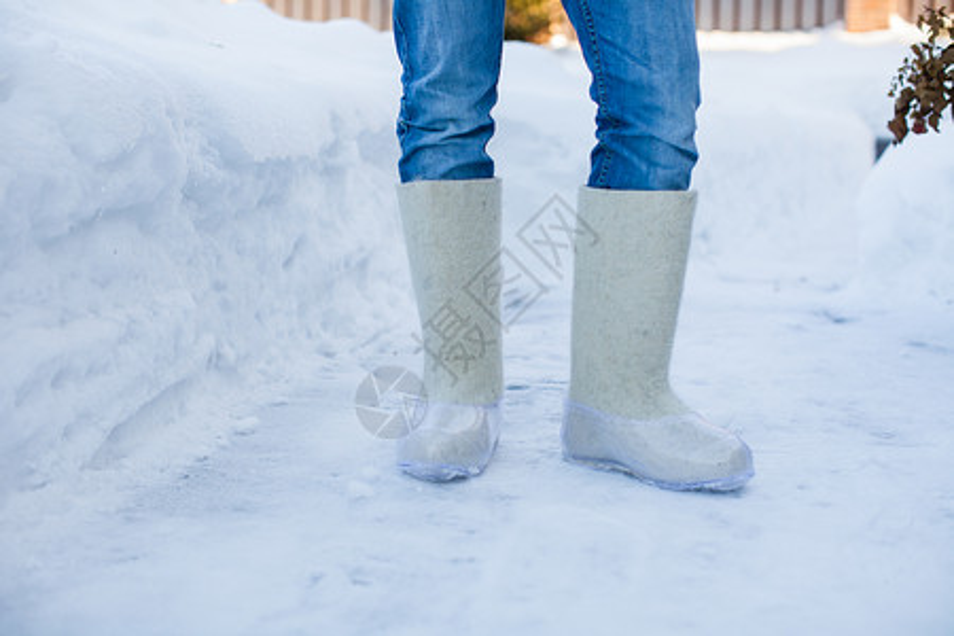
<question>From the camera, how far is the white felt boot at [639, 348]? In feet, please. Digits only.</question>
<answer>5.6</answer>
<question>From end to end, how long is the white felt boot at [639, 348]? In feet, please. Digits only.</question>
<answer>1.2</answer>
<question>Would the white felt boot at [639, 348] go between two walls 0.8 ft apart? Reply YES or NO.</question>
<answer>YES</answer>
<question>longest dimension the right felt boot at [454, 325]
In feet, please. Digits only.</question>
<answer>1.2</answer>
